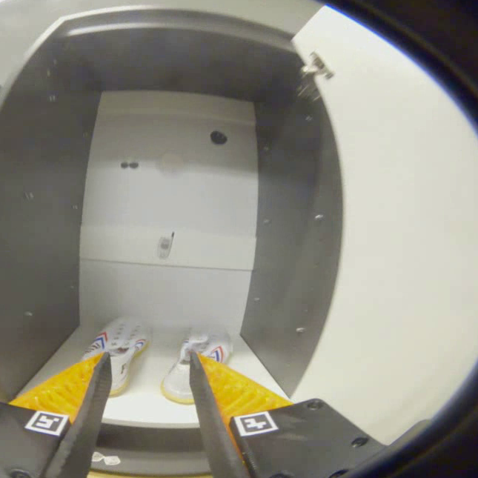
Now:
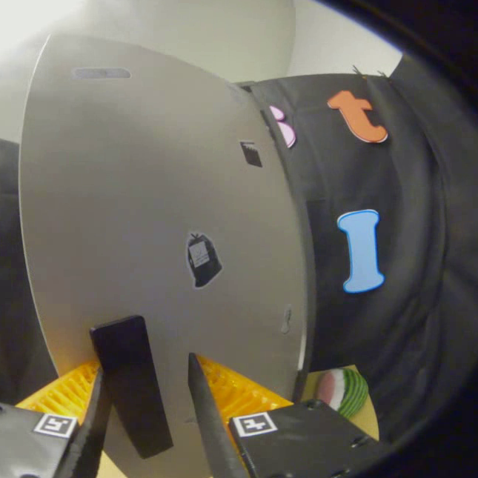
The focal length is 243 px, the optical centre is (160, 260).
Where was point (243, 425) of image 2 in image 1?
on the gripper
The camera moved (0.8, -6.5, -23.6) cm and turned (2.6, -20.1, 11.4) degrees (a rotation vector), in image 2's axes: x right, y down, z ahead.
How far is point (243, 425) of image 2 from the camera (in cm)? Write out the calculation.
In image 1: it moves with the camera, so can't triangulate
Depth by eye ≈ 6.1 cm
